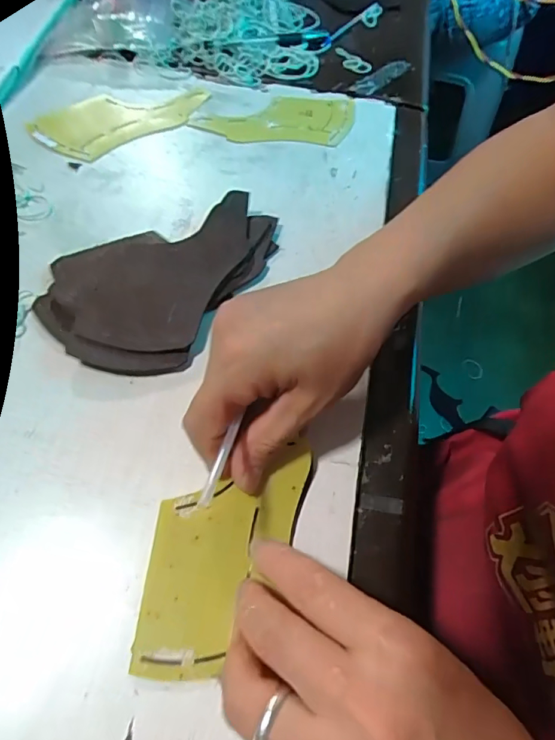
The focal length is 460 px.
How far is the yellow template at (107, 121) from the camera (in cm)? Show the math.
Opposite edges: (45, 146), (203, 91)
True span ≈ 15.1 cm
Span in pixels = sqrt((203 - 45)^2 + (146 - 91)^2) = 167 px
Depth = focal length * true span / span in pixels = 460 * 15.1 / 167 = 41.6 cm
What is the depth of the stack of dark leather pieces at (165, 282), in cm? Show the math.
Opposite edges: (33, 313), (277, 219)
True span ≈ 18.0 cm
Span in pixels = sqrt((277 - 33)^2 + (313 - 219)^2) = 261 px
Depth = focal length * true span / span in pixels = 460 * 18.0 / 261 = 31.7 cm
